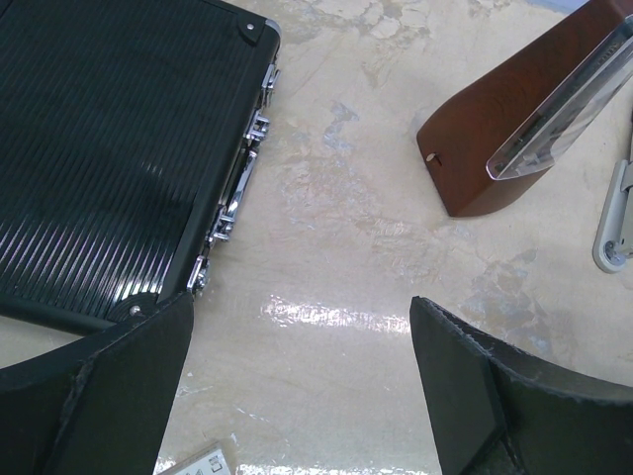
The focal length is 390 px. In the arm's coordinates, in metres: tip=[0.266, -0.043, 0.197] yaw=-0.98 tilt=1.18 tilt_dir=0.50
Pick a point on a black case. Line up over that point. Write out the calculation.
Black case: at (133, 99)
Spot straight below the gripper: (265, 341)
Error right in the image ≈ -0.111 m
Error up in the image ≈ 0.170 m
Image right, in the arm's axes = (cos(yaw), sin(yaw)) = (cos(-0.98), sin(-0.98)) = (0.557, -0.830)
Image up, in the arm's axes = (-sin(yaw), cos(yaw)) = (0.830, 0.557)
Move = error right × image right + error up × image up = -0.111 × (0.557, -0.830) + 0.170 × (0.830, 0.557) = (0.079, 0.187) m
Target = tip + move = (0.266, -0.043) + (0.079, 0.187) = (0.345, 0.144) m
Distance to move = √(0.079² + 0.187²) = 0.203 m
Lined up already (within 0.02 m)? 0.203 ≥ 0.02, so no
